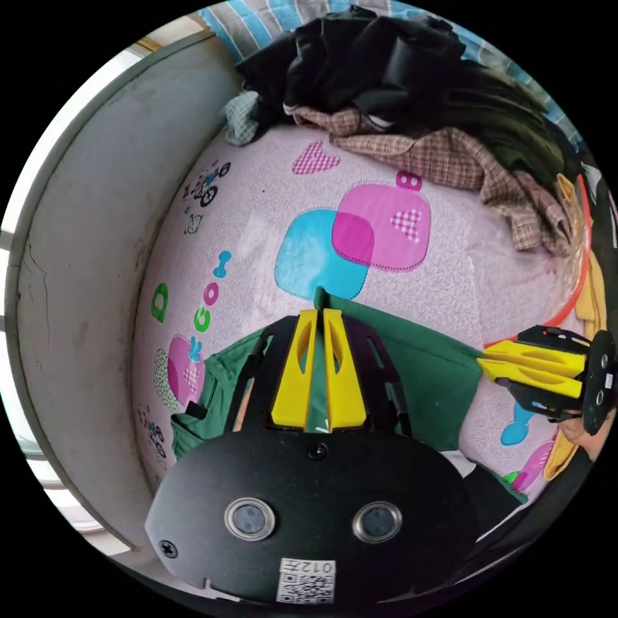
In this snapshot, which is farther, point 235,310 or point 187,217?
point 187,217

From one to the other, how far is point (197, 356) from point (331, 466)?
13.83 inches

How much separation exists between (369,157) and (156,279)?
58.1cm

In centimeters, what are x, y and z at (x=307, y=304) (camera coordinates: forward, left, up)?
(23.6, 0.5, 1.4)

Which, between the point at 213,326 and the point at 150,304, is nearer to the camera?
the point at 213,326

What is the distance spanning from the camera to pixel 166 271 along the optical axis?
381 millimetres

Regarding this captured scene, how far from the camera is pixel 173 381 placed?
0.336 metres

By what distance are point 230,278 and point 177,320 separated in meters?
0.183

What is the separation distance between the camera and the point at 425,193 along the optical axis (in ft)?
0.634

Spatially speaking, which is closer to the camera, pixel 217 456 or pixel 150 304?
pixel 217 456

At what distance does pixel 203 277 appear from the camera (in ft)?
1.063

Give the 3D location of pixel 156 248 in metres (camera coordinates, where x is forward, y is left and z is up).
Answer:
(0.419, 0.486, 0.209)

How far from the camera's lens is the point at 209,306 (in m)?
0.309

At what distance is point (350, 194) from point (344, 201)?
0.57 inches

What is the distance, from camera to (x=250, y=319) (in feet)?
0.911

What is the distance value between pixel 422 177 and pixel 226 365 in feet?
1.365

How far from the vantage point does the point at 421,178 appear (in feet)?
0.645

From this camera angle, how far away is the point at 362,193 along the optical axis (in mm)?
221

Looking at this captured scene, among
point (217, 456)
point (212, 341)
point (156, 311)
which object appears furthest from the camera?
point (156, 311)

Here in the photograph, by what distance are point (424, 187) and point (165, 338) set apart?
59.7cm

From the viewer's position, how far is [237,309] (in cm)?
28.6

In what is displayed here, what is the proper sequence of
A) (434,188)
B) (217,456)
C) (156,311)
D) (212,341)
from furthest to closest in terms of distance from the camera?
(156,311) → (212,341) → (434,188) → (217,456)

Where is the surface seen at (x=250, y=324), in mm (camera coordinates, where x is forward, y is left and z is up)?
(278, 96, -15)
